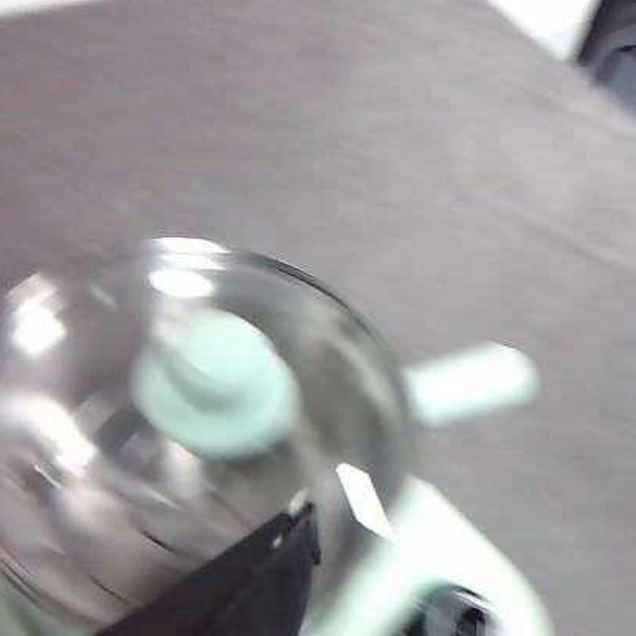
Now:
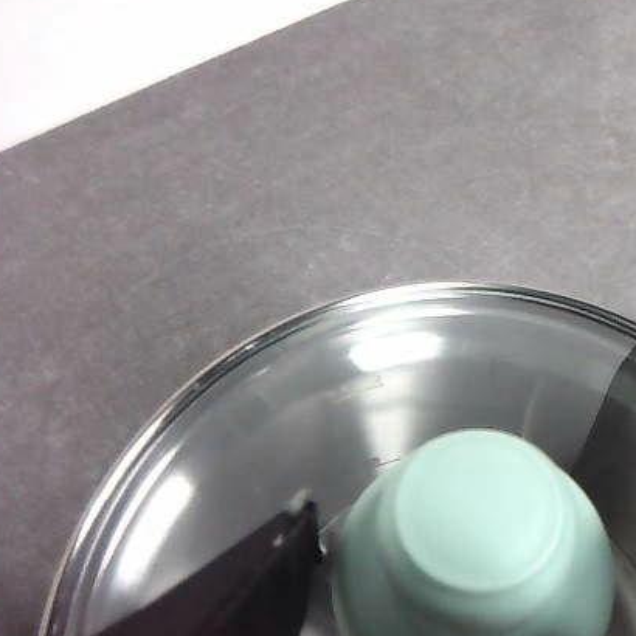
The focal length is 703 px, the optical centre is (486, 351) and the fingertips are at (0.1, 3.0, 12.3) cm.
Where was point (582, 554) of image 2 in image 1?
[274, 382]
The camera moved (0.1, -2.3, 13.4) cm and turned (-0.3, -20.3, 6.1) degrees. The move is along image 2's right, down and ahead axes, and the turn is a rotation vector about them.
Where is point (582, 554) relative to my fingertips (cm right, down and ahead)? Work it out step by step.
In image 1: (274, 382)
Lens distortion: small
With the camera's turn undone = (274, 382) rotated by (0.3, 20.3, -6.1) degrees = (533, 386)
Disparity in y = 386 - 554 = -168 px
Pixels from centre = 386 - 351 = 35 px
Depth = (focal length * move down - pixels from centre * move ahead) / disparity = (703 * (-2.3) - 35 * 13.4) / (-168) = (-1616.9 - 469) / (-168) = -2085.9 / (-168) = 12.4 cm
Right of the camera = (x - centre x) * depth / focal length = (582 - 486) * 12.4 / 703 = 1.7 cm
Down from the camera = (y - centre y) * depth / focal length = (554 - 351) * 12.4 / 703 = 3.6 cm
From the fingertips = (right, down, depth) - fingertips = (1.7, 3.6, 12.4) - (0.1, 3.0, 12.3) = (1.6, 0.6, 0.1) cm
Is that point where the fingertips would close? yes
